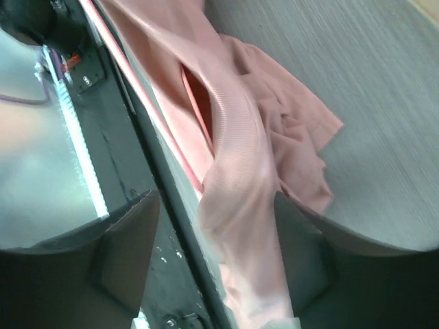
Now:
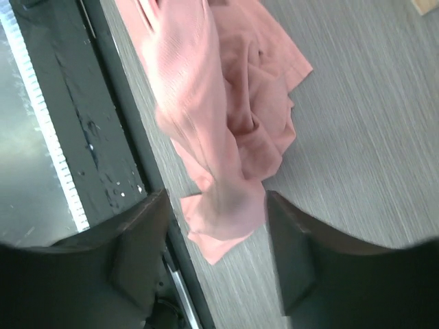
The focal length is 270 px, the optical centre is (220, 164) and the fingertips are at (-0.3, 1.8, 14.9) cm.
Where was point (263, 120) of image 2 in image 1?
[292, 185]
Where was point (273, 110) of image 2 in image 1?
[302, 174]
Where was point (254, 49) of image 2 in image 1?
[276, 119]
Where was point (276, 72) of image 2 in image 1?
[303, 136]
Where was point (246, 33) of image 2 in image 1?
[267, 101]
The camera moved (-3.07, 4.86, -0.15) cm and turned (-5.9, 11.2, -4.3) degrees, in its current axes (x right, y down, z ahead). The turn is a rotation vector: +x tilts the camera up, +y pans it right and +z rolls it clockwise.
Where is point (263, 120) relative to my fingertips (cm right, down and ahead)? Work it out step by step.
Same point in image 1: (292, 185)
Lens distortion: small
Without the rotation = (292, 185) rotated by (5.9, -11.2, 4.3) degrees = (237, 160)
Shift in y = 160 - 120 = 40 px
Pixels from centre = 160 - 164 = -4 px
Depth = (focal length × move down - pixels from centre × move ahead) / shift = (270 × 4.86 - (-4) × (-0.15)) / 40 = (1312.2 - 0.6) / 40 = 1311.6 / 40 = 32.8 cm
Right of the camera = (x - centre x) × depth / focal length = (263 - 220) × 32.8 / 270 = 5.2 cm
Down from the camera = (y - centre y) × depth / focal length = (120 - 164) × 32.8 / 270 = -5.3 cm
From the fingertips = (right, down, depth) - fingertips = (5.2, -5.3, 32.8) - (-0.3, 1.8, 14.9) = (5.5, -7.1, 17.9) cm
Would closing now pinch that exact spot? no
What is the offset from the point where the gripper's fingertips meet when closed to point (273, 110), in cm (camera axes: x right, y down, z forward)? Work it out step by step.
Same point in image 1: (302, 174)
Lens distortion: small
Without the rotation = (302, 174) rotated by (5.9, -11.2, 4.3) degrees = (247, 150)
Shift in y = 150 - 110 = 40 px
Pixels from centre = 150 - 164 = -14 px
Depth = (focal length × move down - pixels from centre × move ahead) / shift = (270 × 4.86 - (-14) × (-0.15)) / 40 = (1312.2 - 2.1) / 40 = 1310.1 / 40 = 32.8 cm
Right of the camera = (x - centre x) × depth / focal length = (273 - 220) × 32.8 / 270 = 6.4 cm
Down from the camera = (y - centre y) × depth / focal length = (110 - 164) × 32.8 / 270 = -6.6 cm
From the fingertips = (right, down, depth) - fingertips = (6.4, -6.6, 32.8) - (-0.3, 1.8, 14.9) = (6.7, -8.4, 17.9) cm
Would closing now pinch that exact spot? no
